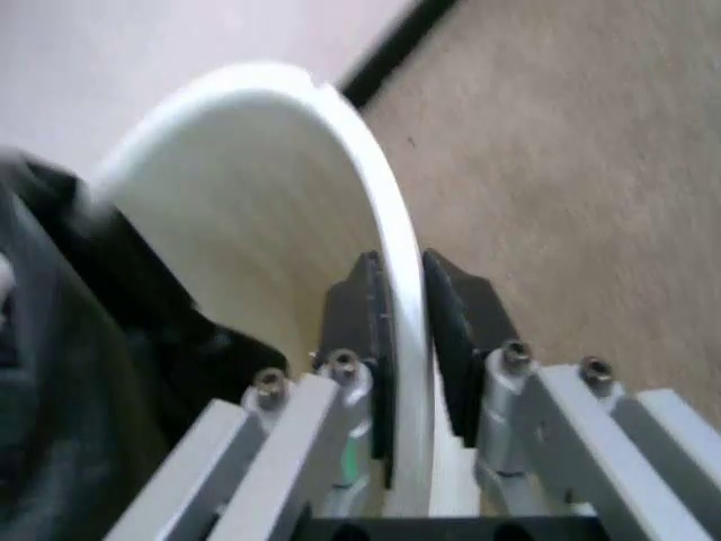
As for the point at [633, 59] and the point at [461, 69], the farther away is the point at [461, 69].
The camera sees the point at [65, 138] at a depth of 16.4 inches.
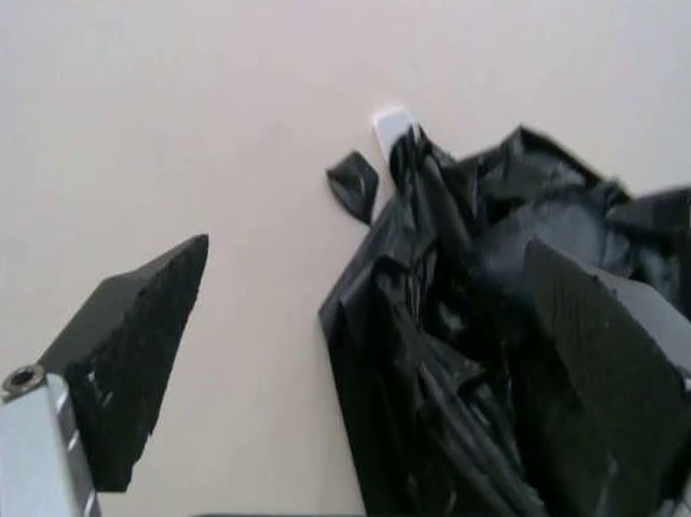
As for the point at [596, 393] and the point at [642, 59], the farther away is the point at [642, 59].
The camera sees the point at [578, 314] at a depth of 3.9 inches.
